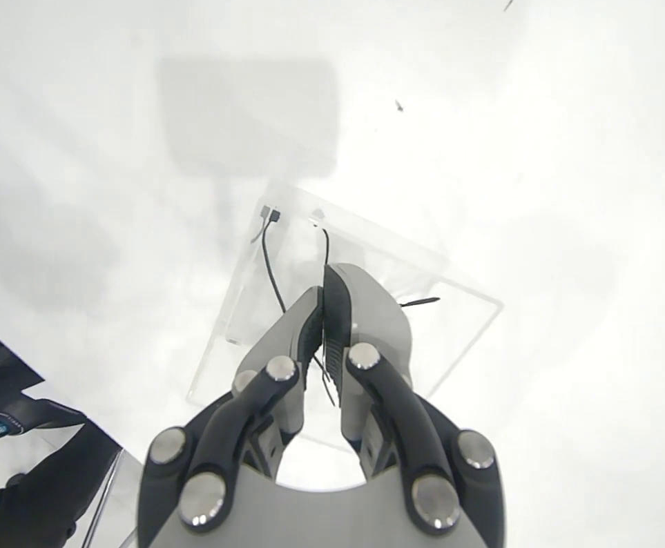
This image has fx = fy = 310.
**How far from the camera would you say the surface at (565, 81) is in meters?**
Roughly 0.123 meters

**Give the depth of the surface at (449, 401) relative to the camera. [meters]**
Roughly 0.185 meters

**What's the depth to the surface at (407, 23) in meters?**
Roughly 0.114 meters

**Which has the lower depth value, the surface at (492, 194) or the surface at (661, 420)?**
The surface at (492, 194)

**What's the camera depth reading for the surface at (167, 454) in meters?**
Roughly 0.064 meters

